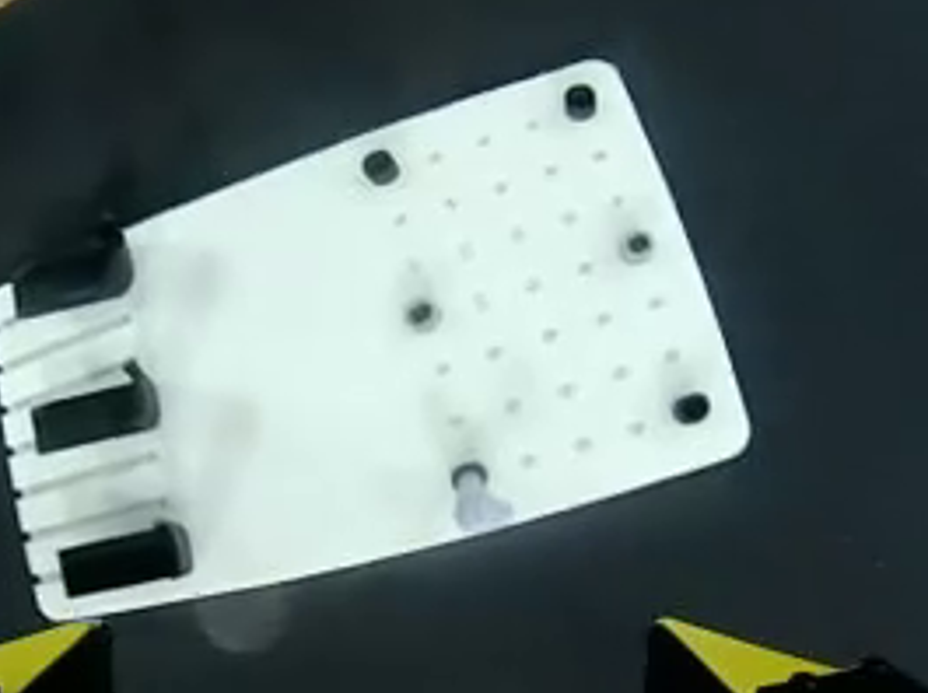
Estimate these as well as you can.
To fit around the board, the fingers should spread 0.158 m.
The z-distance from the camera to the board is 0.260 m.
